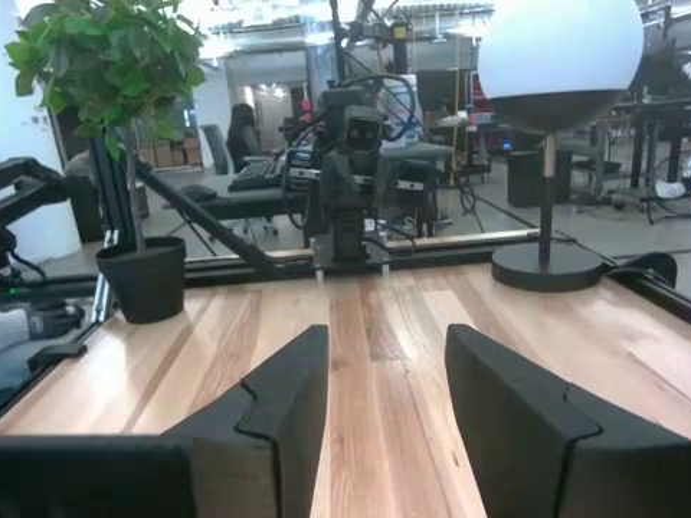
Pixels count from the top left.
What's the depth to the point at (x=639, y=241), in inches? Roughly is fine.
roughly 132 inches
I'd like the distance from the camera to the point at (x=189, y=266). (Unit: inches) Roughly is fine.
roughly 32 inches
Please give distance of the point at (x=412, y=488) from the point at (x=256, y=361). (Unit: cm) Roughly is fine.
roughly 24 centimetres
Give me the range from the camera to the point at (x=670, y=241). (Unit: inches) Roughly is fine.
roughly 130 inches
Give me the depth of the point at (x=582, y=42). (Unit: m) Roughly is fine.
roughly 0.56 metres
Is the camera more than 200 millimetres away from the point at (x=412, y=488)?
yep
